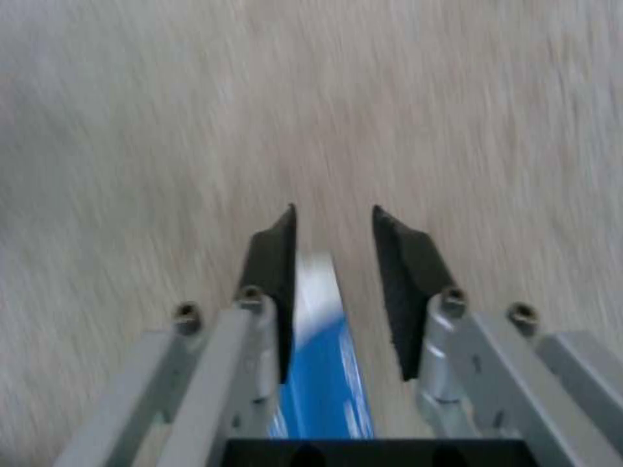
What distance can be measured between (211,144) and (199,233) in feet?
0.15

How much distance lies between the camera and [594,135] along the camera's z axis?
0.562ft

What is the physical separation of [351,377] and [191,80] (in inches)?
7.50

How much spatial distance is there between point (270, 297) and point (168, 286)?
6.38 inches

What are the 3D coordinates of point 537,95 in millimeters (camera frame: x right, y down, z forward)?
(130, -60, 179)

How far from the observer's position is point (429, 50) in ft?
0.64

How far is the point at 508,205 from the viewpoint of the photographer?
179 millimetres

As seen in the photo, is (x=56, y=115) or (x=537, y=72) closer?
(x=537, y=72)

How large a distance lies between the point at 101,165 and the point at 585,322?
1.070 ft

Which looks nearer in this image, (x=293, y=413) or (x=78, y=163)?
(x=293, y=413)

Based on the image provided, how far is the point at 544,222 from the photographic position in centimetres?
17.4

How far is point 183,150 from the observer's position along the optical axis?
0.23m

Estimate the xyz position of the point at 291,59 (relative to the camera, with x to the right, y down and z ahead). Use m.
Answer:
(-0.014, -0.089, 0.213)

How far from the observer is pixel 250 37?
0.22 metres

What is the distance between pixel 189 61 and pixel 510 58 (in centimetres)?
21.3

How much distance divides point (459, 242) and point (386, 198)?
0.05 m

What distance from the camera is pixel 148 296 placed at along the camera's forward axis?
22.4cm

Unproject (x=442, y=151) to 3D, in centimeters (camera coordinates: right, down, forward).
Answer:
(7.8, -3.7, 18.7)

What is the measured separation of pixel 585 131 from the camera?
0.566 ft

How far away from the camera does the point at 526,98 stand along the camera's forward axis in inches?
7.09

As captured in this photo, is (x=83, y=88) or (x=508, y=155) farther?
(x=83, y=88)
